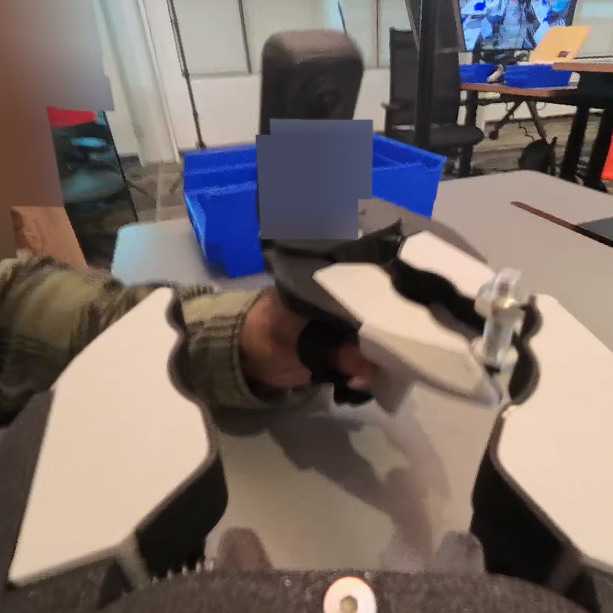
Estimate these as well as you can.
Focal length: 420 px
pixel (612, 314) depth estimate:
14.5 in
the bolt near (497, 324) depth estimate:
5.4 in
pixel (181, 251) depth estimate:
22.5 in
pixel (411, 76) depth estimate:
98.1 in
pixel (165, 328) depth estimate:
4.2 in
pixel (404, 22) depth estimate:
187.8 in
